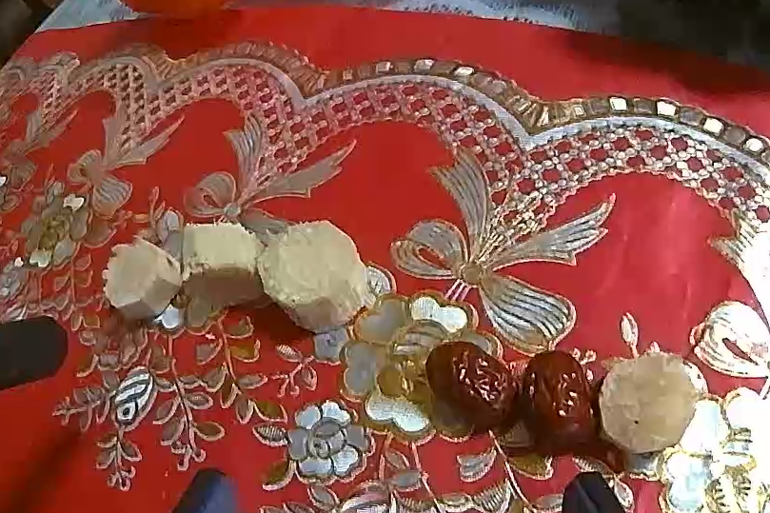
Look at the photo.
What width must the gripper clear to close on the pale peeled chunk at pixel <313, 272>? Report lengths in centimetres. A rough figure will do. Return JSON.
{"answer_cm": 4}
How far off is the pale peeled chunk at pixel <313, 272> from whoever took this picture? Report lengths in centimetres. A rough figure will do. Return JSON.
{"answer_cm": 19}
